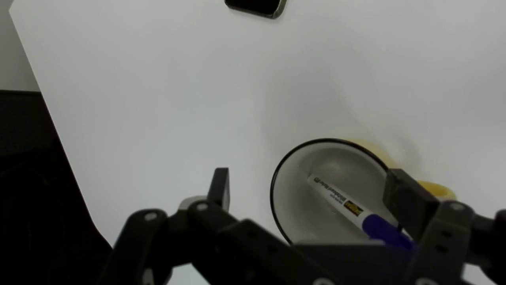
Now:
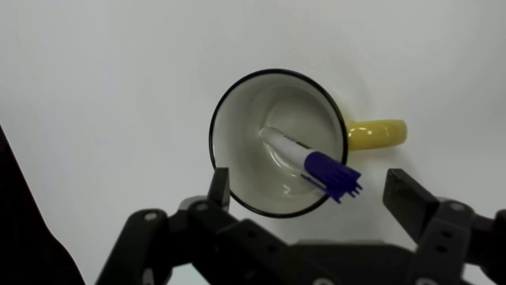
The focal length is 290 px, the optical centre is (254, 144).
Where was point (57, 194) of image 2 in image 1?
[105, 195]
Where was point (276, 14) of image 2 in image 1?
[333, 64]
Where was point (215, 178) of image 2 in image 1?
on the gripper
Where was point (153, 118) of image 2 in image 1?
[204, 141]
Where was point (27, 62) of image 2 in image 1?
[85, 72]
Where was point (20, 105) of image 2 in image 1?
[75, 110]
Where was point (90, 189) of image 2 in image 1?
[137, 196]
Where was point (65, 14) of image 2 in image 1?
[124, 34]
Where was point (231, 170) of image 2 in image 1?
[288, 217]
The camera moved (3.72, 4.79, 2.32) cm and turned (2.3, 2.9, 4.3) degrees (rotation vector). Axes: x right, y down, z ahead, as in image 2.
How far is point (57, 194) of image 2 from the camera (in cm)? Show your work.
Match in image 1: (105, 195)
Lens distortion: small
With the camera's turn undone = (105, 195) rotated by (-2.3, -2.9, -4.3) degrees = (89, 221)
Parallax in x = 89 - 57 = 32 px
Pixels from centre = 89 - 254 = -165 px
Depth = (focal length * move right - pixels from centre * move ahead) / parallax = (290 * 3.72 - (-165) * 2.32) / 32 = (1078.8 - (-382.8)) / 32 = 1461.6 / 32 = 45.7 cm
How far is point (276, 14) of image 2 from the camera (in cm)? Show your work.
Match in image 1: (333, 64)
Lens distortion: small
With the camera's turn undone = (333, 64) rotated by (-2.3, -2.9, -4.3) degrees = (311, 72)
Parallax in y = 72 - 14 = 58 px
Pixels from centre = 72 - 144 = -72 px
Depth = (focal length * move down - pixels from centre * move ahead) / parallax = (290 * 4.79 - (-72) * 2.32) / 58 = (1389.1 - (-167.04)) / 58 = 1556.14 / 58 = 26.8 cm
